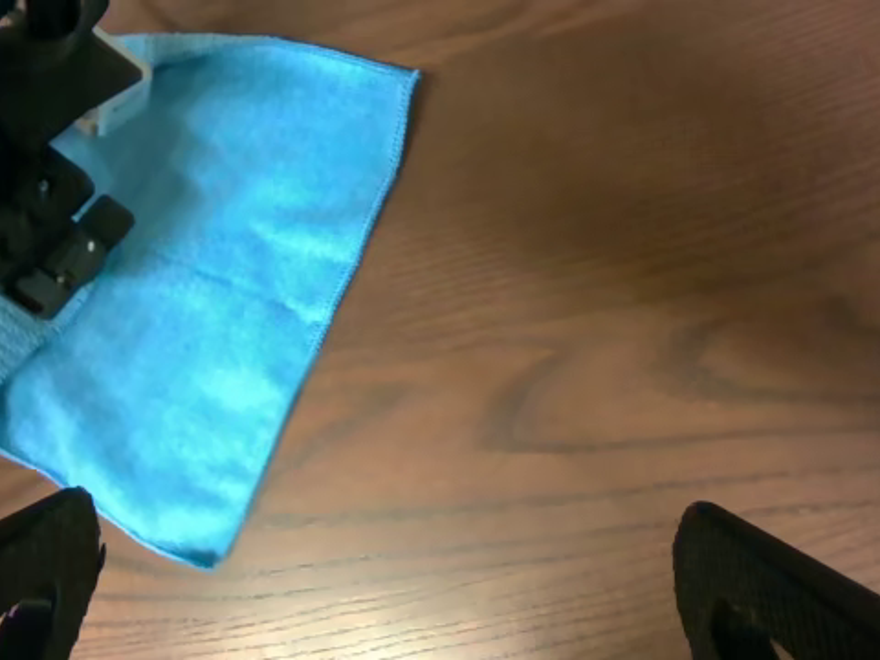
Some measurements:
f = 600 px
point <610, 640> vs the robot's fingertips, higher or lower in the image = lower
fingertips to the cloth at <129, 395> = 28.1 centimetres
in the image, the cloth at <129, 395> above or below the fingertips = above
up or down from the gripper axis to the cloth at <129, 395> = down
